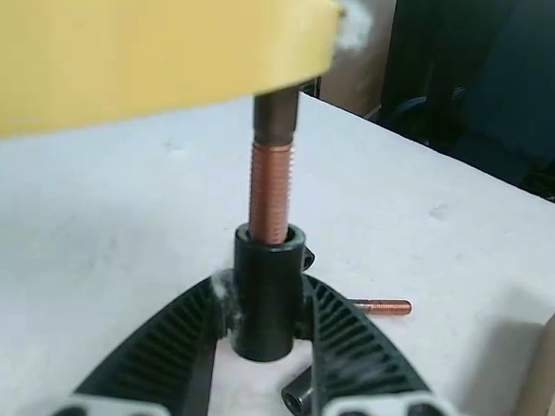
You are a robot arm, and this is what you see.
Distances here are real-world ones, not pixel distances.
[INFO] dist point (535, 259) to point (266, 143): 0.321 m
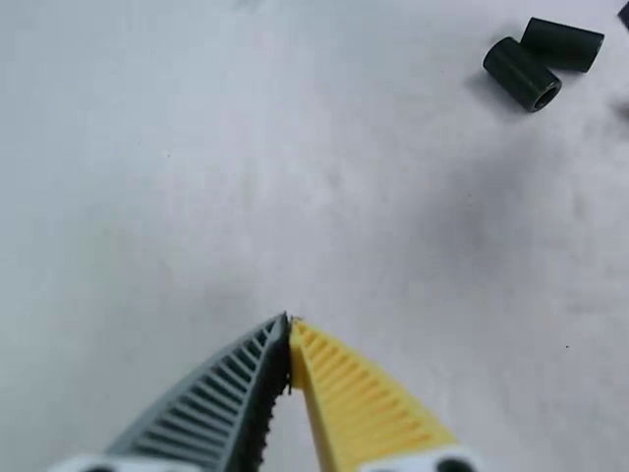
[INFO] dist point (347, 343) to point (422, 387): 0.032 m
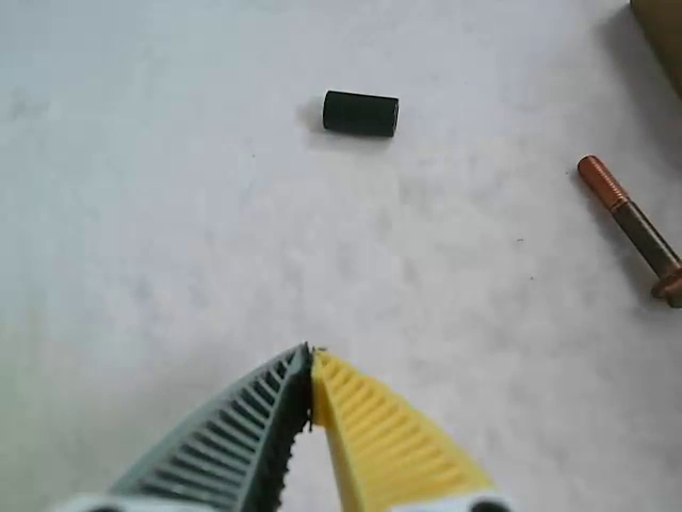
[INFO] dist point (636, 368) to point (232, 433): 0.143 m
